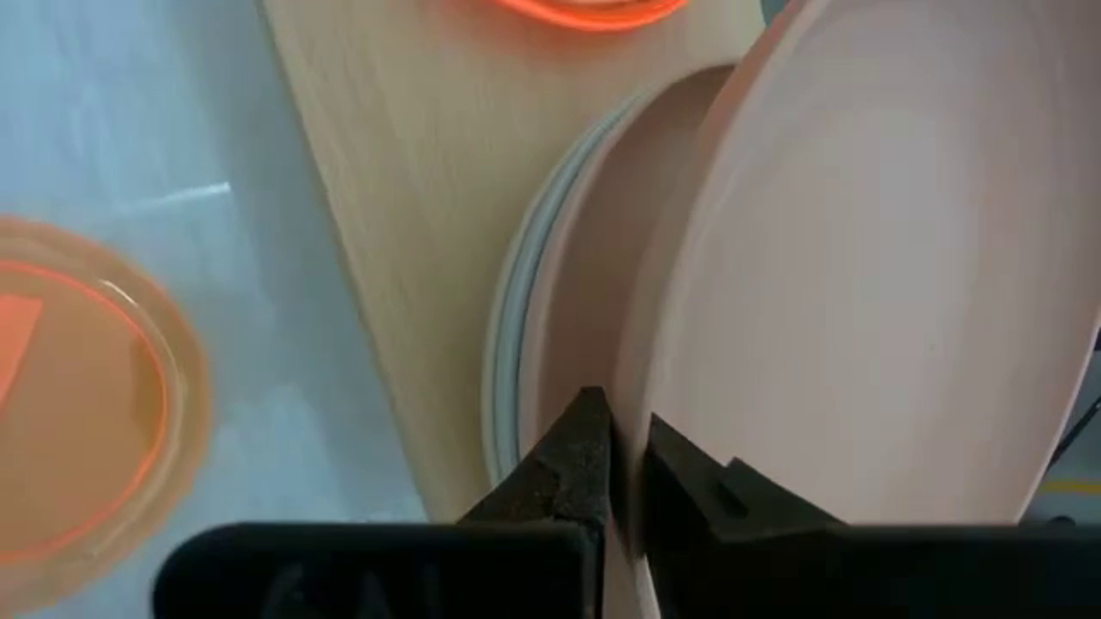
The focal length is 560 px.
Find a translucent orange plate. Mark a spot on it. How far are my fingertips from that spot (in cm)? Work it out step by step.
Where the fingertips would meet: at (608, 407), depth ≈ 10.9 cm
Translucent orange plate: at (105, 386), depth ≈ 23.6 cm
Forward = object depth - fingertip depth = 23.6 - 10.9 = 12.7 cm
Right of the fingertips ≈ -20.2 cm
Down from the fingertips ≈ 1.3 cm
Straight-line distance = sqrt(forward^2 + right^2 + down^2) = sqrt(12.7^2 + (-20.2)^2 + 1.3^2) = 23.9 cm
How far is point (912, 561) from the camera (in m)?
0.04
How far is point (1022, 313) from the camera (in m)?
0.17
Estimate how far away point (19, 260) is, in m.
0.22
